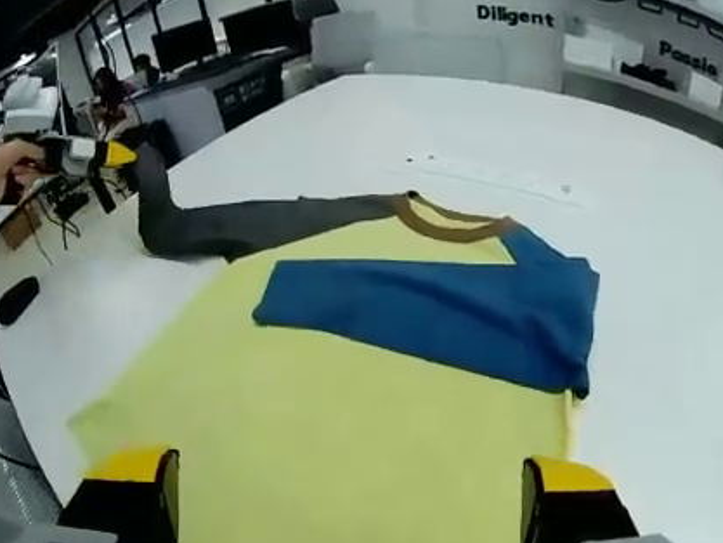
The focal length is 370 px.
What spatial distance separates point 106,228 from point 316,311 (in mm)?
473

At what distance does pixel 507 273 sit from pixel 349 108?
60.8cm

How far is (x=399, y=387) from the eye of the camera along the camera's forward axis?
252 mm

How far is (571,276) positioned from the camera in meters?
0.30

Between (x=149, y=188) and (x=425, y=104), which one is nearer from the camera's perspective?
(x=149, y=188)

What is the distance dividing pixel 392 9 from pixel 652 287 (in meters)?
2.48

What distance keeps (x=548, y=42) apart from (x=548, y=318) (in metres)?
2.51

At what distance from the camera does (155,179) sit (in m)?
0.40

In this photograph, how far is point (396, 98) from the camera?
0.80m

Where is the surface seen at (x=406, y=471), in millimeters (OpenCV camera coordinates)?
(30, 125, 205)

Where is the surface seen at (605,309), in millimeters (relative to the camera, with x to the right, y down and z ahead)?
(224, 31, 279)

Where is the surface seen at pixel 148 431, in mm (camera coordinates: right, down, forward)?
(-171, 127, 238)

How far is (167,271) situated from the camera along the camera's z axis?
396 millimetres

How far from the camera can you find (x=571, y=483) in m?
0.07

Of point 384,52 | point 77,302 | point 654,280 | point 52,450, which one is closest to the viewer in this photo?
point 52,450

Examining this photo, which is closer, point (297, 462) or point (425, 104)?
point (297, 462)

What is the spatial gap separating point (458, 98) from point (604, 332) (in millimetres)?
683

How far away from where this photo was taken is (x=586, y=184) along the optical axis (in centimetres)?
43.9

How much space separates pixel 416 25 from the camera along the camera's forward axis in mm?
2064

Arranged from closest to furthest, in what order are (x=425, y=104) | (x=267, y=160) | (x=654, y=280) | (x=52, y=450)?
(x=52, y=450)
(x=654, y=280)
(x=267, y=160)
(x=425, y=104)

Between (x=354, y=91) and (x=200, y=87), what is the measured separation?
4.869 ft

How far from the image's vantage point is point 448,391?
24.5cm
